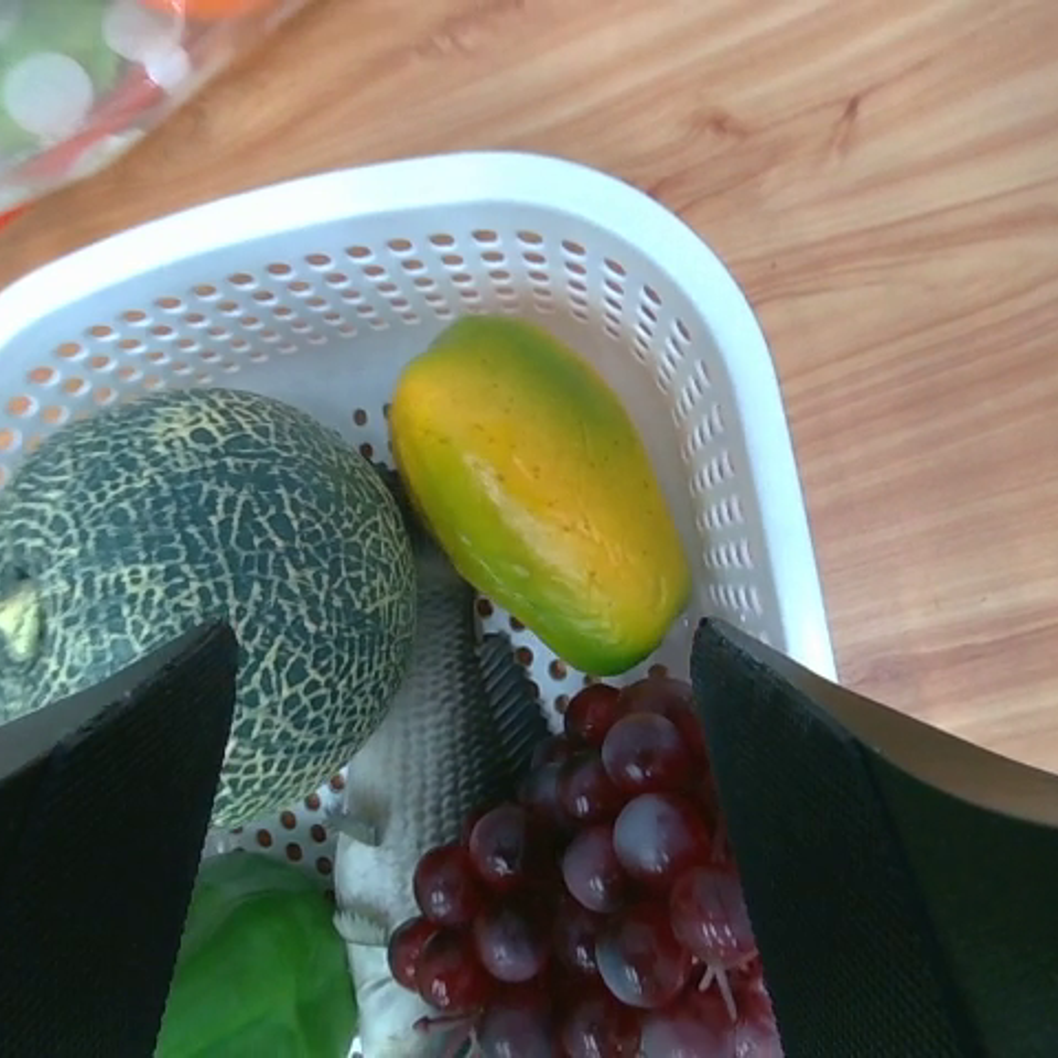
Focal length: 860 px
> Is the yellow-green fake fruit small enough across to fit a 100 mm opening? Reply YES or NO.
YES
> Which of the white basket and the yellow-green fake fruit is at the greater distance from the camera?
the white basket
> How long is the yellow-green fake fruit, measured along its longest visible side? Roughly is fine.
100 mm
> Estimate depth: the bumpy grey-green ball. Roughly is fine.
190 mm
